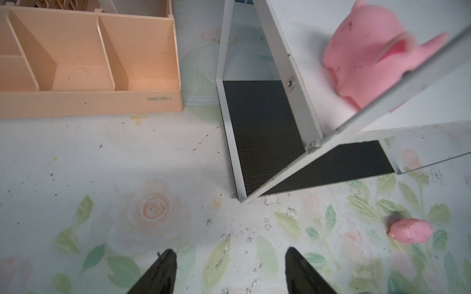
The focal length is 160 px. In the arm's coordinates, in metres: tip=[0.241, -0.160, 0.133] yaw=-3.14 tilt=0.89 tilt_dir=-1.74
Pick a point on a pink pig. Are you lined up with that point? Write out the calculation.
Pink pig: pixel (372, 51)
Where the gripper would land, going straight down: (210, 241)
Gap right in the picture ≈ 0.046 m
Gap up in the picture ≈ 0.074 m
Picture right, in the arm's axes = (cos(yaw), sin(yaw)) = (cos(-3.14), sin(-3.14)) = (-1.000, -0.002)
Picture up, in the arm's axes = (-sin(yaw), cos(yaw)) = (0.002, -1.000)
Move = gap right * picture right + gap up * picture up = 0.046 * (-1.000, -0.002) + 0.074 * (0.002, -1.000) = (-0.046, -0.074) m
Target = tip + move = (0.241, -0.160) + (-0.046, -0.074) = (0.195, -0.234) m
Length of the move = sqrt((-0.046)^2 + (-0.074)^2) = 0.087 m
Lined up (within 0.02 m)? 0.087 >= 0.02, so no
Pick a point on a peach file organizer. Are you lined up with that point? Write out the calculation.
Peach file organizer: pixel (84, 63)
Where the gripper would land, going straight down: (210, 241)
Gap right in the picture ≈ -0.183 m
Gap up in the picture ≈ 0.207 m
Picture right, in the arm's axes = (cos(yaw), sin(yaw)) = (cos(-3.14), sin(-3.14)) = (-1.000, -0.002)
Picture up, in the arm's axes = (-sin(yaw), cos(yaw)) = (0.002, -1.000)
Move = gap right * picture right + gap up * picture up = -0.183 * (-1.000, -0.002) + 0.207 * (0.002, -1.000) = (0.183, -0.207) m
Target = tip + move = (0.241, -0.160) + (0.183, -0.207) = (0.424, -0.367) m
Length of the move = sqrt(0.183^2 + (-0.207)^2) = 0.276 m
Lined up (within 0.02 m)? 0.276 >= 0.02, so no
